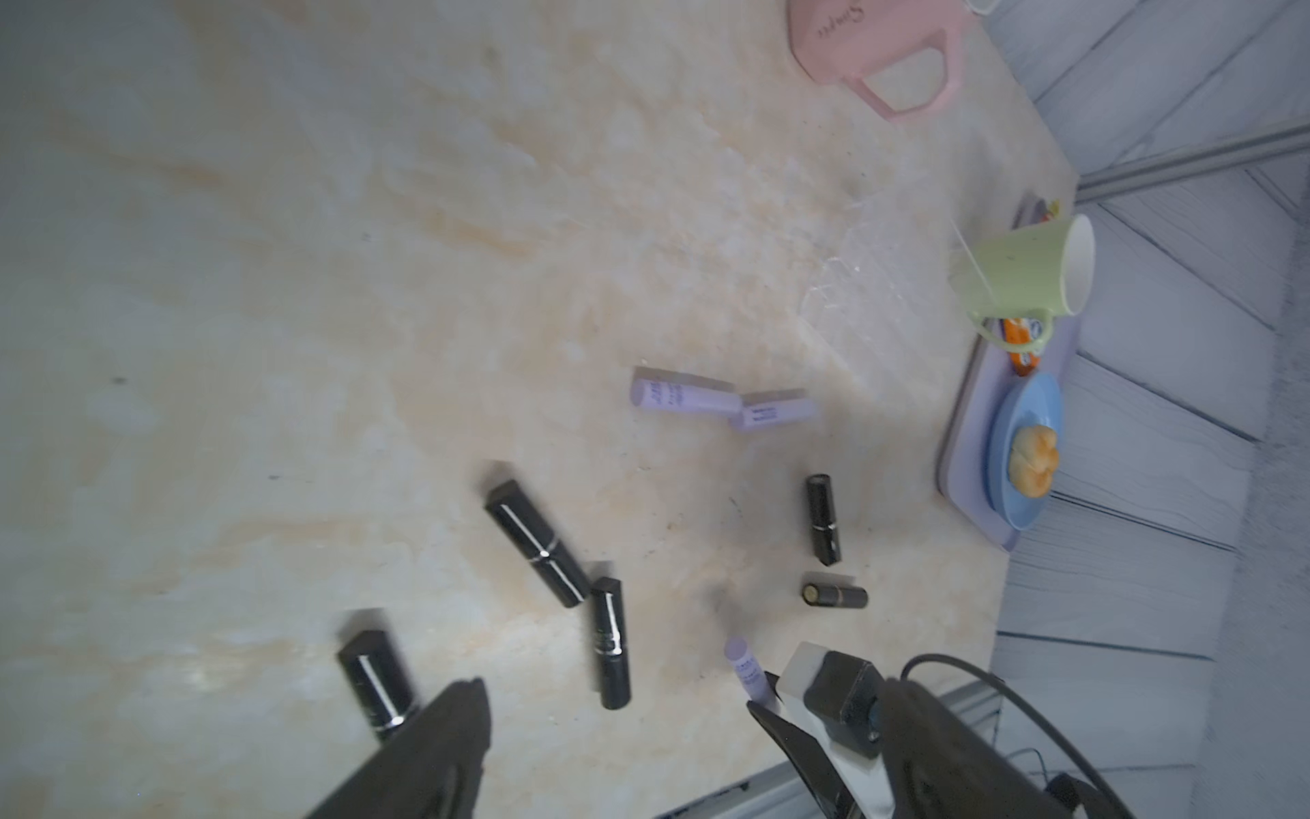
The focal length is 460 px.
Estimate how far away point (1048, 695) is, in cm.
69.4
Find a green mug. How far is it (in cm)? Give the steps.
Position in the image: (1025, 274)
Edges: (1013, 231), (1050, 337)
Size in the image = √((1050 − 1013)² + (337 − 231)²) = 112 px
Real size ≈ 10.0 cm
Depth = focal length × real size ÷ size in the image = 460 × 10.0 ÷ 112 = 41.1 cm
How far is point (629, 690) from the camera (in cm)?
29.1
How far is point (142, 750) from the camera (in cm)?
17.5
